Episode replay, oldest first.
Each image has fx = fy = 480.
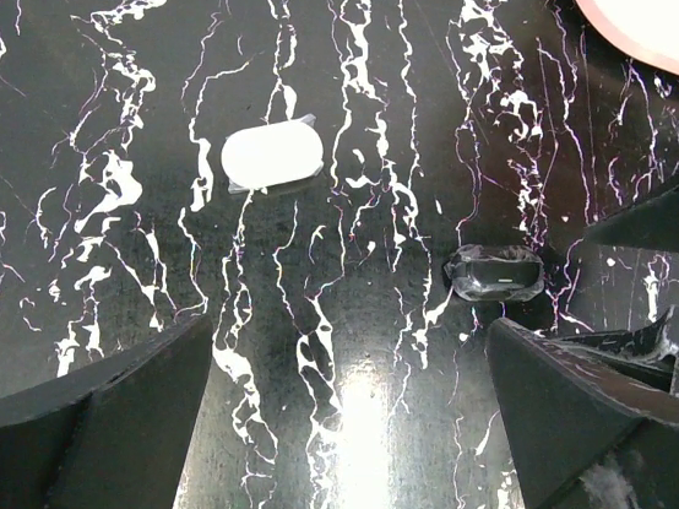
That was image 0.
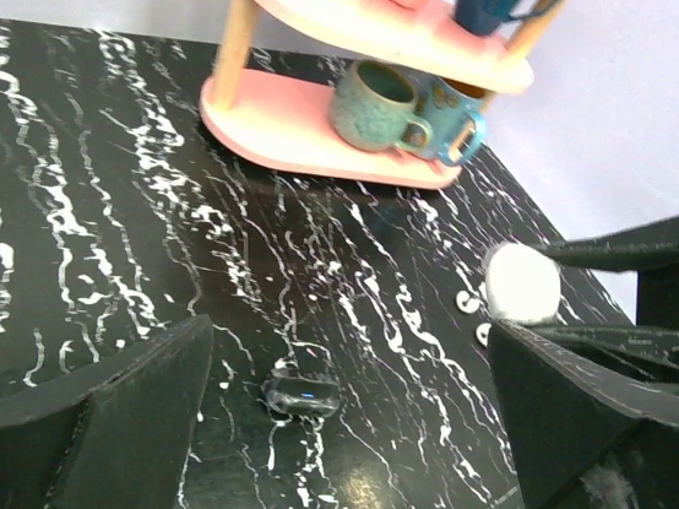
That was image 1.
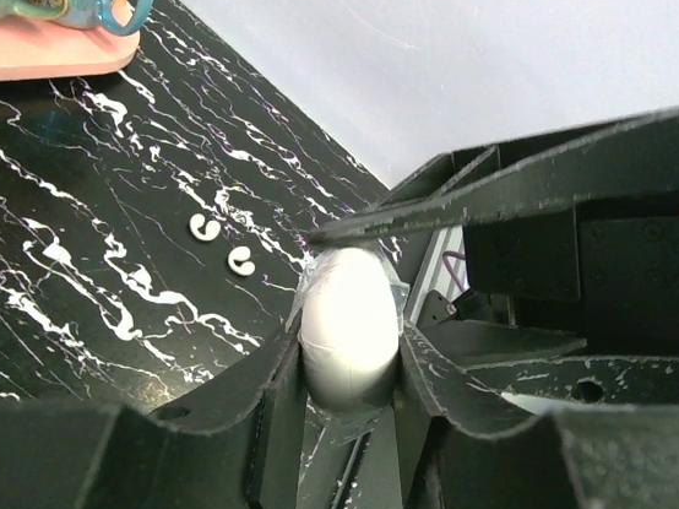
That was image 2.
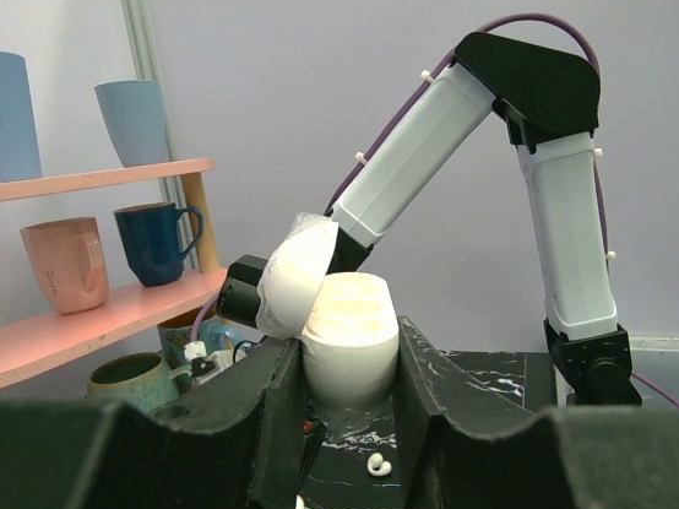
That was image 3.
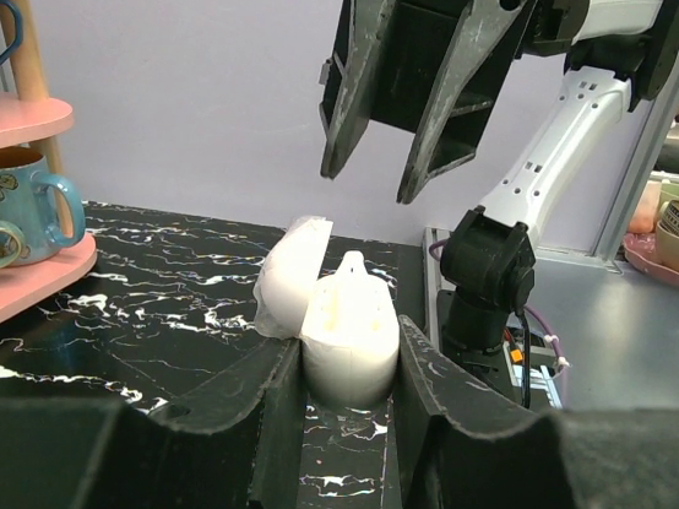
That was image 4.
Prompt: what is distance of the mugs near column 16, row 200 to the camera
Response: 51.1cm

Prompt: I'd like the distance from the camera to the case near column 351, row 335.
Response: 10.9cm

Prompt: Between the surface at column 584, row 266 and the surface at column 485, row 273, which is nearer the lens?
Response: The surface at column 485, row 273

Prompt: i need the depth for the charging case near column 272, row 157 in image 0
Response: 31.9cm

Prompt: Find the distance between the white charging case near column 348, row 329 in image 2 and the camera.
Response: 11.1cm

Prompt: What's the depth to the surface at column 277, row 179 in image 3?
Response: 90.4cm

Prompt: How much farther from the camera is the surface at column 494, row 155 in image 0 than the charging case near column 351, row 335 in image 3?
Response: 25.7cm

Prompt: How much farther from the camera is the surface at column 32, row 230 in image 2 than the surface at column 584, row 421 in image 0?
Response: 27.6cm

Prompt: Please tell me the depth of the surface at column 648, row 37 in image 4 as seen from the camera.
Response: 44.6cm

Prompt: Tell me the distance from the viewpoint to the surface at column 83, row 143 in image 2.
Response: 43.5cm

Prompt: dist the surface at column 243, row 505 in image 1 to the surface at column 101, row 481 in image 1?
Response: 30.8cm

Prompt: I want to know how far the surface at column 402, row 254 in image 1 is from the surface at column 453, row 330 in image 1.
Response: 11.4cm

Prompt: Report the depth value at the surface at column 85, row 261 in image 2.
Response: 37.2cm

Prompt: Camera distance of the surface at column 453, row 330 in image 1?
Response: 55.5cm

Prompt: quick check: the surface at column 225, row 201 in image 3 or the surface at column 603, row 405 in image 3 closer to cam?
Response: The surface at column 603, row 405 in image 3

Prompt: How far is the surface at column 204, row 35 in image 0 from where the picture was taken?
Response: 35.3cm

